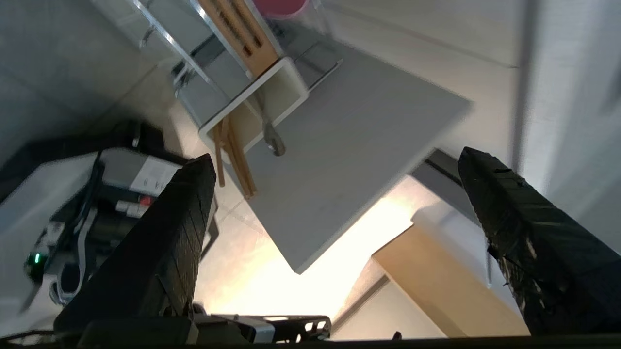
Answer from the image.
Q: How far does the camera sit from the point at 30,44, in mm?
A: 678 mm or so.
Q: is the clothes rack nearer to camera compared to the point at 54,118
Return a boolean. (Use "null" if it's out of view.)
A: null
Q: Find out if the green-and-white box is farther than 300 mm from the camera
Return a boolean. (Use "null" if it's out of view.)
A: null
